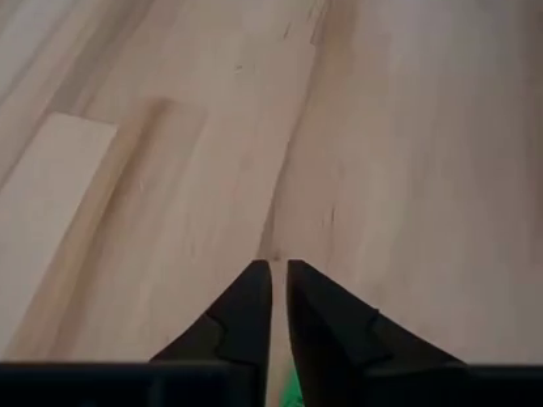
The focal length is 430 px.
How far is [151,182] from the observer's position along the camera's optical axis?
8.58 inches

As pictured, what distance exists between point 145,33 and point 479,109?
207 millimetres

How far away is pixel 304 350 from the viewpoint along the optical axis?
0.09m

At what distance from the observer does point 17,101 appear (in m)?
0.23

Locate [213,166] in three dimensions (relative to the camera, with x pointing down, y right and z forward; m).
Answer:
(-0.019, -0.031, 0.225)

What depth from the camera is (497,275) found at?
0.21 metres

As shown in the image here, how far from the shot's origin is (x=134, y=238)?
0.20m

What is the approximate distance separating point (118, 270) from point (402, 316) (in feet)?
0.44

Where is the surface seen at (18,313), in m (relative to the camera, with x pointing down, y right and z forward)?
(0.050, -0.115, 0.184)

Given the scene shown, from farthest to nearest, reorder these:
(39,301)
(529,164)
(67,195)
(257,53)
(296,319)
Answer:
(257,53) → (529,164) → (67,195) → (39,301) → (296,319)

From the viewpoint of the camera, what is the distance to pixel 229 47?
0.26 m

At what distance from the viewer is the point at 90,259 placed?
19.8cm

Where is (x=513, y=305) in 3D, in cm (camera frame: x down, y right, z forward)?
(4.8, 11.2, 20.2)

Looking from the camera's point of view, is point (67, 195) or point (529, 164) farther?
point (529, 164)

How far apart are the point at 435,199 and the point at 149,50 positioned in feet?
0.62

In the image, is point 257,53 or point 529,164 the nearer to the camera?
point 529,164

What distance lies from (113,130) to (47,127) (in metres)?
0.04

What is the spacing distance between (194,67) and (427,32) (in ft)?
0.49

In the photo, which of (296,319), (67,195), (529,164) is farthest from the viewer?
(529,164)

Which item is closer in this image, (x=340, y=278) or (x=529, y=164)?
(x=340, y=278)

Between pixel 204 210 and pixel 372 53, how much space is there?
147 millimetres

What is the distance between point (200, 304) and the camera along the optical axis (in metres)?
0.19

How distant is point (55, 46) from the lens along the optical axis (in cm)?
25.6
